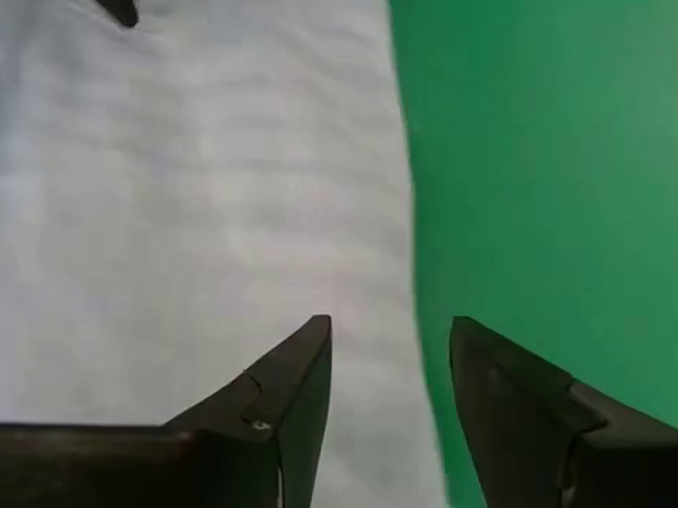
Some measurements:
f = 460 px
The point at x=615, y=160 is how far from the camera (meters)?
I'd estimate 0.218 m.
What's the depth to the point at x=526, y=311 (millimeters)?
Around 205 mm.
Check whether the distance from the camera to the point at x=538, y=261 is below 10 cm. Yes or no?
no
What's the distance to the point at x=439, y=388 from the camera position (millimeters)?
I'd say 199 mm.
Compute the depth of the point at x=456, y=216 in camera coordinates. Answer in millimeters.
Close to 224 mm.
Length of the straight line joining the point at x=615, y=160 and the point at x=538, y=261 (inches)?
Straight line: 2.5 in.
